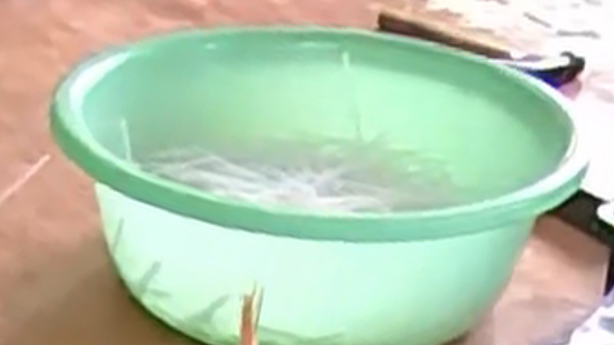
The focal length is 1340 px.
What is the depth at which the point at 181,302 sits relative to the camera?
736 mm

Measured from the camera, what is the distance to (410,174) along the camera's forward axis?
87.2cm

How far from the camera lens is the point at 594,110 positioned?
113.5 centimetres

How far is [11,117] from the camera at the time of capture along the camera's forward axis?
1065 mm

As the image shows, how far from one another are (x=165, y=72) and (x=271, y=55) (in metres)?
0.078

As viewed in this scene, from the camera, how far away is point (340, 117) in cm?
92.1

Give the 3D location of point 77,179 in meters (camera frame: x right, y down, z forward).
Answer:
(-0.160, 0.005, 0.938)

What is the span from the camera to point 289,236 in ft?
2.167

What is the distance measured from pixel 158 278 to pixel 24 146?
296 millimetres

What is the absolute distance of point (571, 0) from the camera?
5.048 feet

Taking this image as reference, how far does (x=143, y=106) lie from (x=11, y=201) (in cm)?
11.3

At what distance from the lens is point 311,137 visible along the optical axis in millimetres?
927

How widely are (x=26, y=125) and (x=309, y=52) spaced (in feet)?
0.848

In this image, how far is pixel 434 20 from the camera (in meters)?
1.416

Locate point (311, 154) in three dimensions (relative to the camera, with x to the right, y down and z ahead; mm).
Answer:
(3, -12, 881)

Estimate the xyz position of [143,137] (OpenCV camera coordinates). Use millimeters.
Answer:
(-109, -23, 892)
